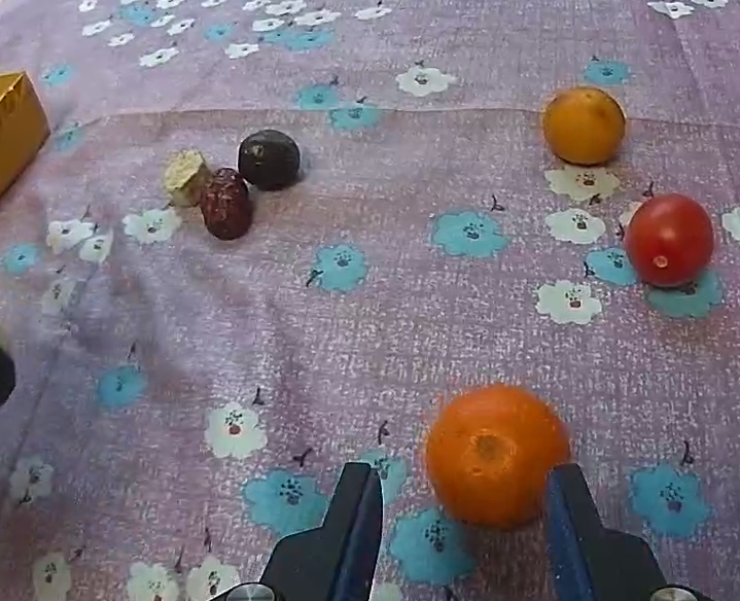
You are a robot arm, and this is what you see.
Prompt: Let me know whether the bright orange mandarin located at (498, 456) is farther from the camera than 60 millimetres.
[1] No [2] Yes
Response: [2]

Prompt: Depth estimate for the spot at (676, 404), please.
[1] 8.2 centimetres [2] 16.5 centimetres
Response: [2]

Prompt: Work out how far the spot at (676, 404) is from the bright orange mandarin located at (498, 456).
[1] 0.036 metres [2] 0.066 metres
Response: [2]

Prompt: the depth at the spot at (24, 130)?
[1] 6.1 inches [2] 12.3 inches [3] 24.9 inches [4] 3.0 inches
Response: [2]

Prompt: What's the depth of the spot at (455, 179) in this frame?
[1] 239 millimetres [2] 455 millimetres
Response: [1]

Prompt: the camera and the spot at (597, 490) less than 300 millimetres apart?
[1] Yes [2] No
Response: [1]

